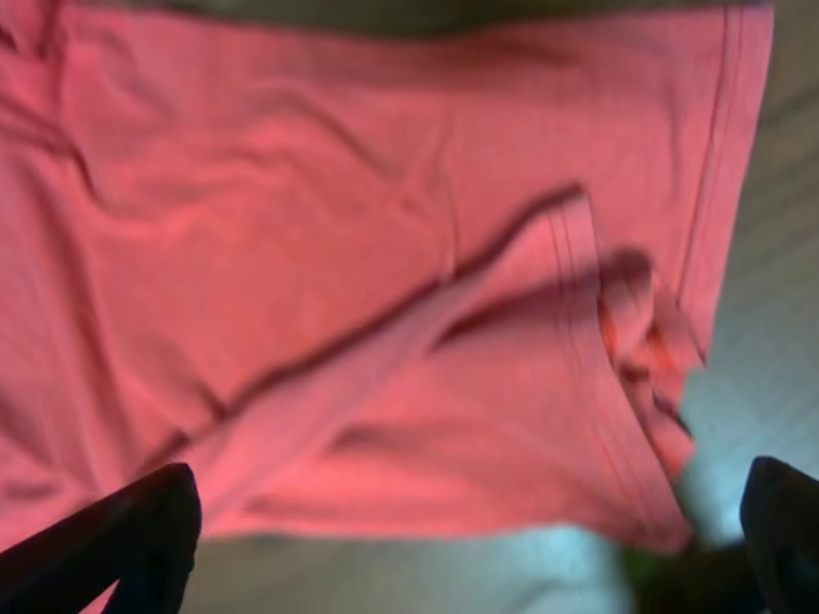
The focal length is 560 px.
[request] how far to the red cloth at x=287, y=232 from the fingertips
[reply] about 230 mm
